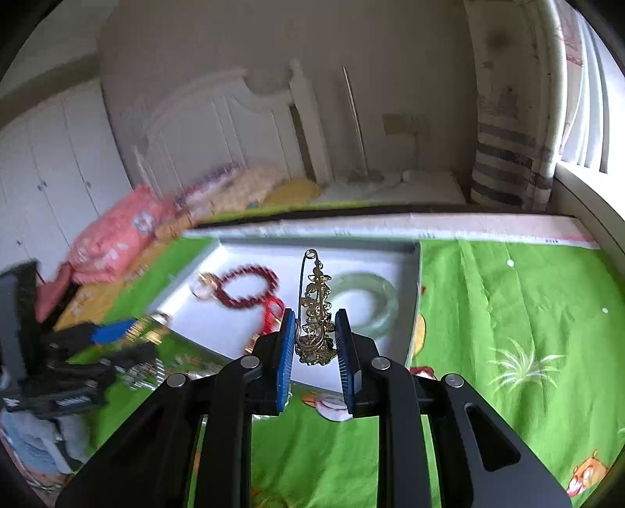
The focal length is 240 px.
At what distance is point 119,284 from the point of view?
2.566ft

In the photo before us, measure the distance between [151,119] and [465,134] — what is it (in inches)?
71.99

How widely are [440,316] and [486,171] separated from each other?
0.594 metres

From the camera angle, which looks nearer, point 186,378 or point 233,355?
point 186,378

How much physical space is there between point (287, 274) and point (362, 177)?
77.2 centimetres

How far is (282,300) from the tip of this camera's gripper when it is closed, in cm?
13.3

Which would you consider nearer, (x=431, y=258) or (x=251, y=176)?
(x=431, y=258)

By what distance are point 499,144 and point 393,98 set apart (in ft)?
1.549

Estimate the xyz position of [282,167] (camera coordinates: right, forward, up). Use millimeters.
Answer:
(-154, 1106, 437)

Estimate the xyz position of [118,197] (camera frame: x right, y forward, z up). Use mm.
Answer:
(-1858, 1669, 570)

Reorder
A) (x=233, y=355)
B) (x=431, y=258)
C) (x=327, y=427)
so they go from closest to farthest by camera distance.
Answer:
(x=327, y=427) < (x=233, y=355) < (x=431, y=258)

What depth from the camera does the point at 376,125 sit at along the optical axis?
2.795 ft

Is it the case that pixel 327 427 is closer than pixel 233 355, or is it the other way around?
pixel 327 427

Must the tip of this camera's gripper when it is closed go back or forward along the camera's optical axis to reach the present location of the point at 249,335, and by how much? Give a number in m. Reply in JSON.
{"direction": "forward", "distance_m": 0.098}

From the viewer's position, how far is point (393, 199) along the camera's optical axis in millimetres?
720

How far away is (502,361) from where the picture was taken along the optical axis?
13.5 centimetres

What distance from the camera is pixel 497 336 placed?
0.154m

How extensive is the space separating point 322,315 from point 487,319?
0.161 metres

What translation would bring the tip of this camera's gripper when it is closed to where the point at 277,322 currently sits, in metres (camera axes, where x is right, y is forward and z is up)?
(-0.035, 0.089, -0.024)

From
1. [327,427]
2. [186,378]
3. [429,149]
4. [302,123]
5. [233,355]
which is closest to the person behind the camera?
[186,378]

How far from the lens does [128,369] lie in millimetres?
131

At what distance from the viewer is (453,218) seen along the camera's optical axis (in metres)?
0.312

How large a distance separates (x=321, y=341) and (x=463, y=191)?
0.858 meters

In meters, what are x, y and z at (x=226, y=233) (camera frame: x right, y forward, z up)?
(-0.169, 0.443, 0.047)

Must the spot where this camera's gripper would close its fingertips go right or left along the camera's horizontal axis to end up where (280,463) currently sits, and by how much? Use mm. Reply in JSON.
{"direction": "left", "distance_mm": 25}

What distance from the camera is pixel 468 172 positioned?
0.813 m

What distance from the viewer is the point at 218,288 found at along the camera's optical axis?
0.282m
